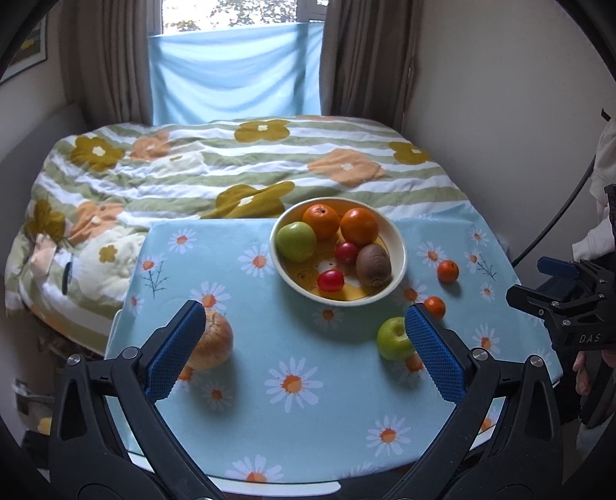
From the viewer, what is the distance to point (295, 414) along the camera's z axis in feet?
0.670

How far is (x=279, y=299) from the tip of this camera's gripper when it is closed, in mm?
185

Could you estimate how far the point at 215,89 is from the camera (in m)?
1.210

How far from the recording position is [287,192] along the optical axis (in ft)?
2.331

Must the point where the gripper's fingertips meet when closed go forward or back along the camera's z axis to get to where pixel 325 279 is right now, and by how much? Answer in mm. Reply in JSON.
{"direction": "forward", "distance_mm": 167}

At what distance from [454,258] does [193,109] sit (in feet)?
5.248

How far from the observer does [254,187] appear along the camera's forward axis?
2.508 ft

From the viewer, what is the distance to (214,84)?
3.889ft

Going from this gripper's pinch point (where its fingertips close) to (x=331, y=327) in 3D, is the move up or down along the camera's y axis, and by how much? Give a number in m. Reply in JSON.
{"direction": "down", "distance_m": 0.081}

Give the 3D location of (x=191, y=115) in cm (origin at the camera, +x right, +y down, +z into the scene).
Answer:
(-75.7, -78.9, 128.5)

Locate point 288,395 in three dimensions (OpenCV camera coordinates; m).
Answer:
(-0.020, 0.179, 0.220)

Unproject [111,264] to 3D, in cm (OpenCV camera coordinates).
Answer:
(-54.8, 8.3, 49.7)

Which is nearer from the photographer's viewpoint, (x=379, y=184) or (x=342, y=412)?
(x=342, y=412)

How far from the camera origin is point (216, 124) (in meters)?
1.054

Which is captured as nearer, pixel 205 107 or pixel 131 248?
pixel 131 248

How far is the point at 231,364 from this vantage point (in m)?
0.240

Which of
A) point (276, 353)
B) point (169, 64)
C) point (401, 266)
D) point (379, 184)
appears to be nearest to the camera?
point (276, 353)

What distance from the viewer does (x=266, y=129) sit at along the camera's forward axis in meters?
1.030

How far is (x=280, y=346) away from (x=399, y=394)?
0.158 metres

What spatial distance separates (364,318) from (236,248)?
216 millimetres

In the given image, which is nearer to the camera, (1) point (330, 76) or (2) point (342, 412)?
(2) point (342, 412)

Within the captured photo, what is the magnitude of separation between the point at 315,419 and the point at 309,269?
202 millimetres

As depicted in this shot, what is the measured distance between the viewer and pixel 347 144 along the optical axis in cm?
100.3

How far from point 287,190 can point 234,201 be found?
167mm

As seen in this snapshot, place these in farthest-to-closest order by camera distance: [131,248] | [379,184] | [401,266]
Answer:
[379,184] > [131,248] > [401,266]

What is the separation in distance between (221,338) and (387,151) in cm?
104.1

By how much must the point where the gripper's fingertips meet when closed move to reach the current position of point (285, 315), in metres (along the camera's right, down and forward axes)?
(-0.026, 0.068, 0.159)
